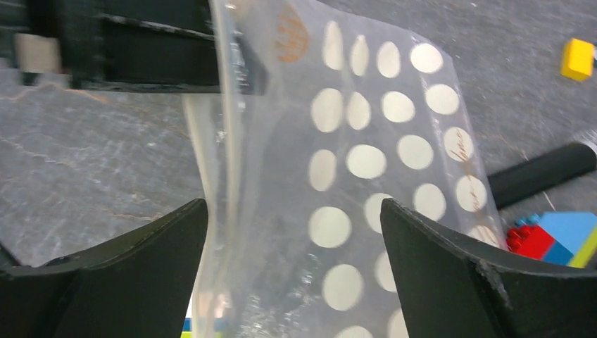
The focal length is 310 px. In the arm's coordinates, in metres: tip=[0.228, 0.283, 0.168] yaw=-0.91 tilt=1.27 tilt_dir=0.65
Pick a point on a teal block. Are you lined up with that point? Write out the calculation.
Teal block: at (569, 227)
Spot straight below the gripper: (292, 248)
Offset right in the picture ≈ 0.253 m
Offset up in the picture ≈ 0.015 m
Picture right, in the arm's axes = (cos(yaw), sin(yaw)) = (cos(-0.91), sin(-0.91)) = (0.614, -0.790)
Picture up, in the arm's axes = (-sin(yaw), cos(yaw)) = (0.790, 0.614)
Move = offset right * picture right + offset up * picture up = 0.253 * (0.614, -0.790) + 0.015 * (0.790, 0.614) = (0.167, -0.191) m
New position = tip + move = (0.228, 0.283) + (0.167, -0.191) = (0.395, 0.092) m
Length of the move = sqrt(0.167^2 + (-0.191)^2) = 0.254 m
Lined up (within 0.02 m)? 0.254 >= 0.02, so no
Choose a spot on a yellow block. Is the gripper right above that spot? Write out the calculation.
Yellow block: at (577, 60)
Spot straight below the gripper: (292, 248)
Offset right in the picture ≈ 0.346 m
Offset up in the picture ≈ 0.220 m
Picture right, in the arm's axes = (cos(yaw), sin(yaw)) = (cos(-0.91), sin(-0.91)) = (0.614, -0.790)
Picture up, in the arm's axes = (-sin(yaw), cos(yaw)) = (0.790, 0.614)
Move = offset right * picture right + offset up * picture up = 0.346 * (0.614, -0.790) + 0.220 * (0.790, 0.614) = (0.386, -0.138) m
New position = tip + move = (0.228, 0.283) + (0.386, -0.138) = (0.614, 0.145) m
Length of the move = sqrt(0.386^2 + (-0.138)^2) = 0.410 m
Lined up (within 0.02 m)? 0.410 >= 0.02, so no
